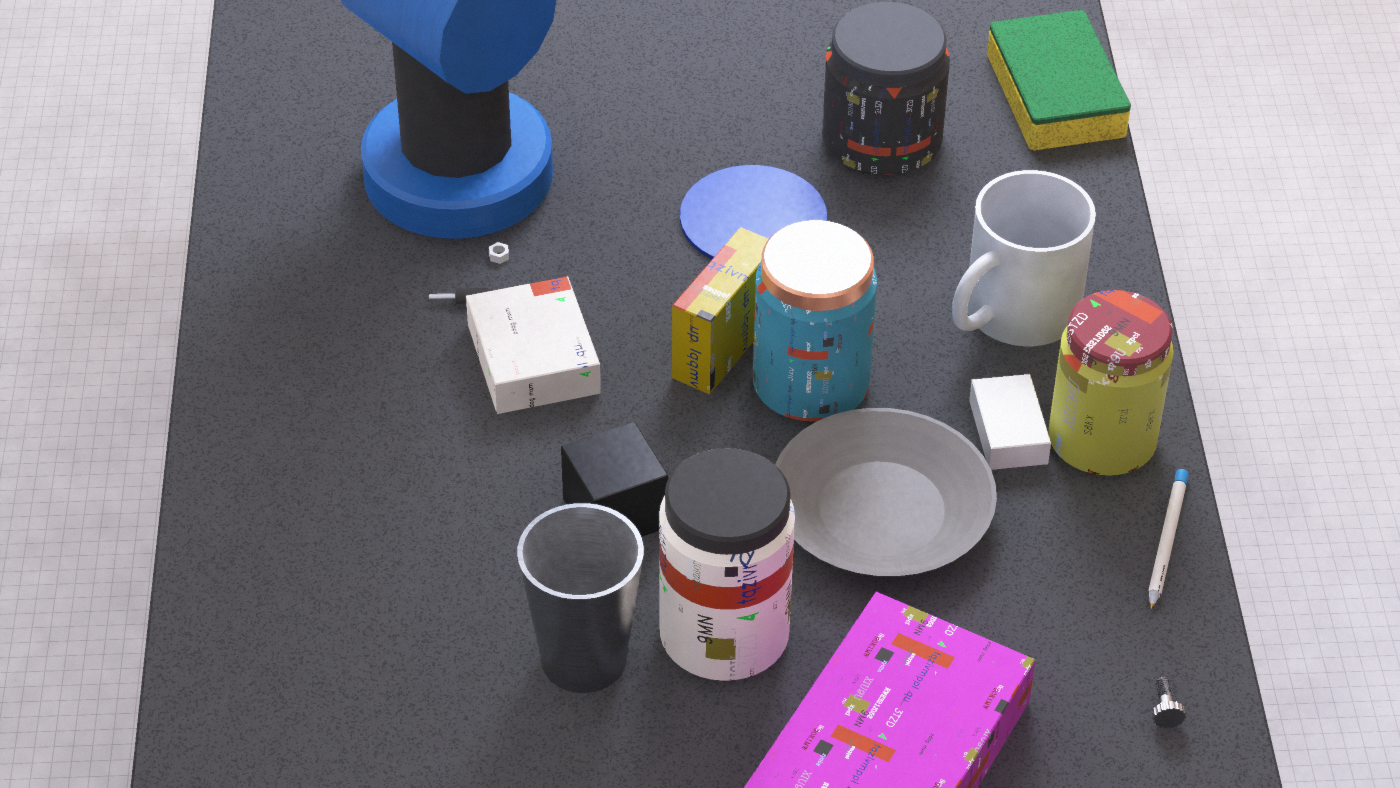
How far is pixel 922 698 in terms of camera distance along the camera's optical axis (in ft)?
5.420

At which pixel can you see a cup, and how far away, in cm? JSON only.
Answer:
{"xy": [581, 566], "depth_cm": 170.3}

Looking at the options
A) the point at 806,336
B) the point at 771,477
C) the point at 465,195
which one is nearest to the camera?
the point at 771,477

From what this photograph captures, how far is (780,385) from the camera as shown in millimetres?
1836

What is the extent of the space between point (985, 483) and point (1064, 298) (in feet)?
0.522

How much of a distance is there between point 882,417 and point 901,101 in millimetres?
253

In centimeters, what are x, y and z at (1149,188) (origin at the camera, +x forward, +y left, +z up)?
(293.9, -45.9, 21.0)

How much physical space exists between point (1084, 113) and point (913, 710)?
556 millimetres

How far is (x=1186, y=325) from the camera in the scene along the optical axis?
2.803 metres

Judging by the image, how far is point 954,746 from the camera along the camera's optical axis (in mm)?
1629

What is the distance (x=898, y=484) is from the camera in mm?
1816

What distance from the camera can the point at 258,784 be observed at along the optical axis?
1.657 metres

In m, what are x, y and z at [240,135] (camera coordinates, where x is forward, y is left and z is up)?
(2.047, 0.327, 0.184)

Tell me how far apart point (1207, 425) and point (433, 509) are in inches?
43.84

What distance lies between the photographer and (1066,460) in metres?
1.827

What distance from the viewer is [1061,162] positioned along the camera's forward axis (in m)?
2.035

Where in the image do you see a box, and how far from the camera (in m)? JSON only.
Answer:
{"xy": [533, 345], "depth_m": 1.864}

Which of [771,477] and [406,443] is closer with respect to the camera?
[771,477]

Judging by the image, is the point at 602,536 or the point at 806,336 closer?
the point at 602,536
